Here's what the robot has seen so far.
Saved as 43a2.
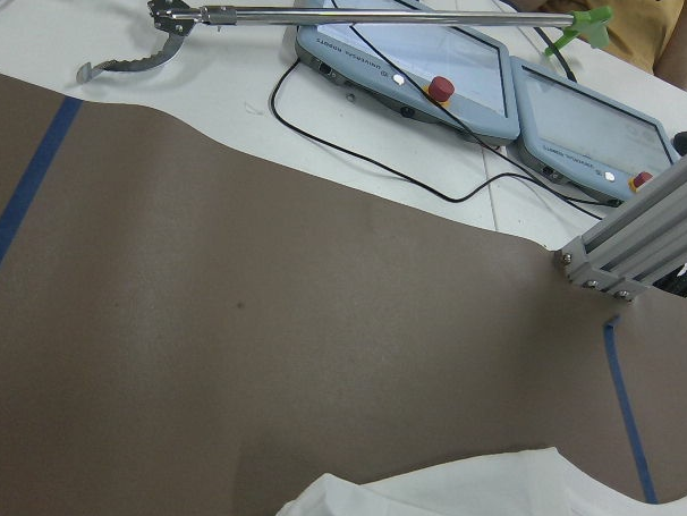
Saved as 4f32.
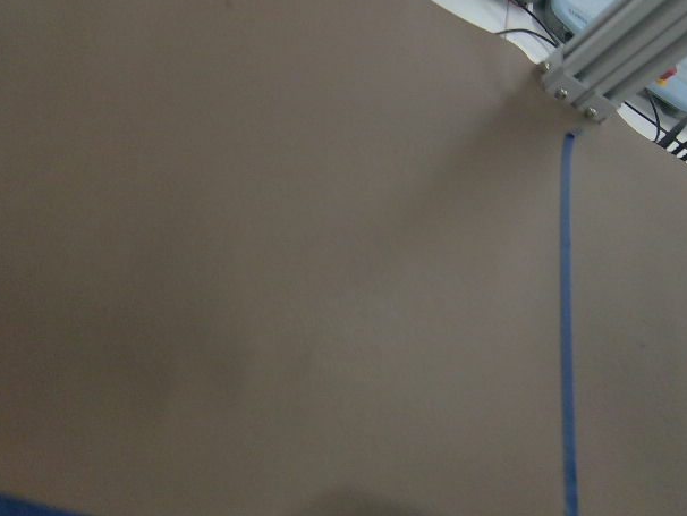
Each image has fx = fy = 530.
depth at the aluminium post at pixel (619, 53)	39.7 cm
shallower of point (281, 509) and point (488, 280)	point (281, 509)
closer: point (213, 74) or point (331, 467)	point (331, 467)
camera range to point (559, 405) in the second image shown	32.5 cm
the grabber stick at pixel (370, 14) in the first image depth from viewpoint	62.5 cm
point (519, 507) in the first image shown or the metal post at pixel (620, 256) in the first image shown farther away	the metal post at pixel (620, 256) in the first image shown
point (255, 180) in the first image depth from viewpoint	34.4 cm
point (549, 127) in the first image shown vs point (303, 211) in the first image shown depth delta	36.1 cm
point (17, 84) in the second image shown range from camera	25.4 cm
